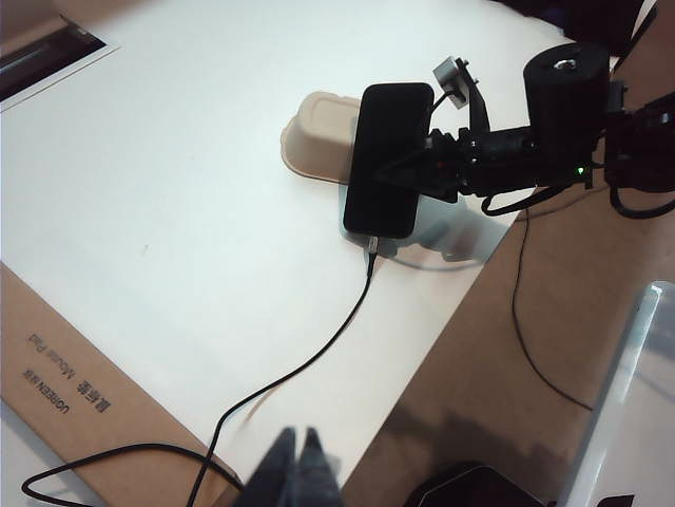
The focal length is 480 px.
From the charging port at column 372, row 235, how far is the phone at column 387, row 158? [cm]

Roughly 8.4 centimeters in a straight line.

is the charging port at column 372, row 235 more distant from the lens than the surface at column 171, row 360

Yes.

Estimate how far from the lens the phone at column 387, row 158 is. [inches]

20.4 inches.

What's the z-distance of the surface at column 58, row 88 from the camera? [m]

That's 0.594 meters.

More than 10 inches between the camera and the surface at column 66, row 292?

Yes.

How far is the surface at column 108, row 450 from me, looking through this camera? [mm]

About 337 millimeters.

